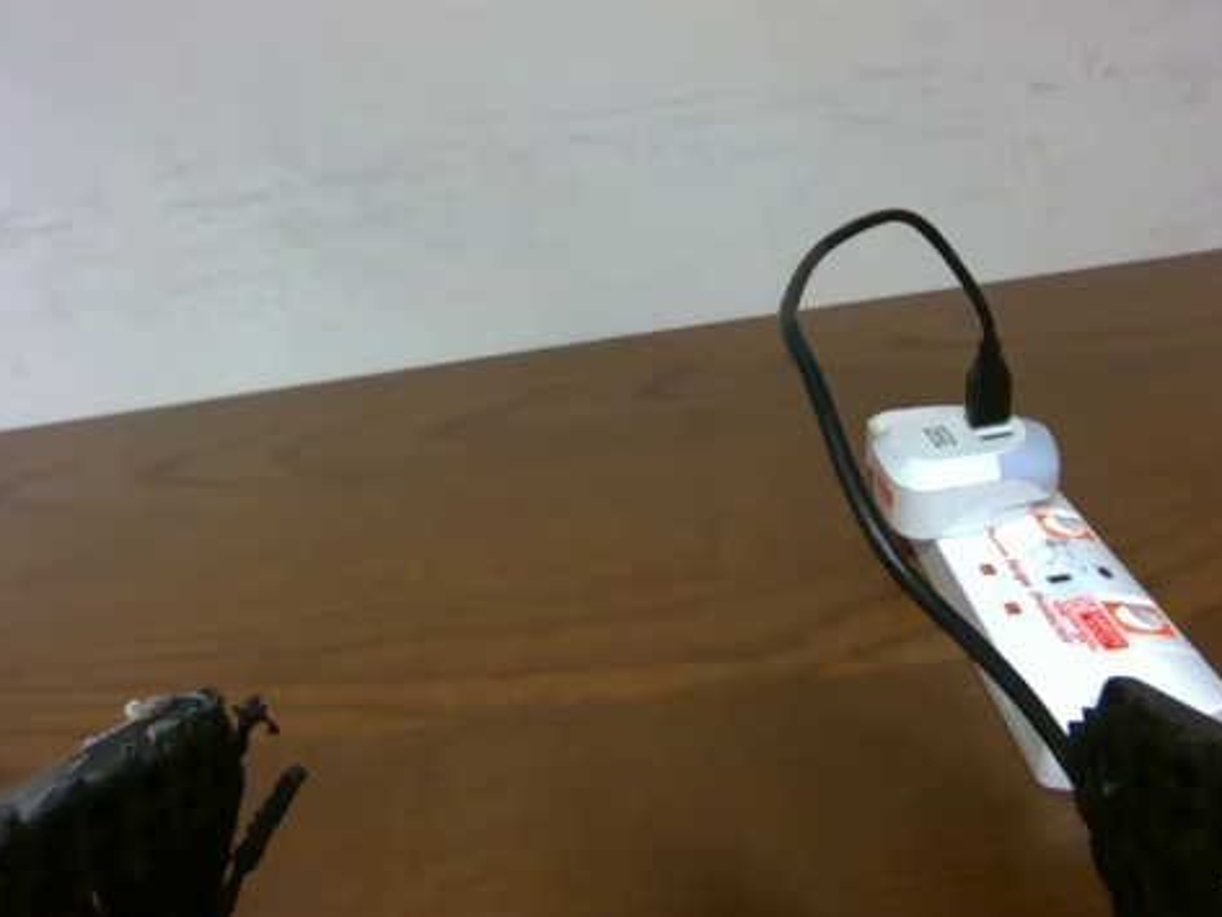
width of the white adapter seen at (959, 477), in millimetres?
72
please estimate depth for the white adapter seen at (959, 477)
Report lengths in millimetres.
325
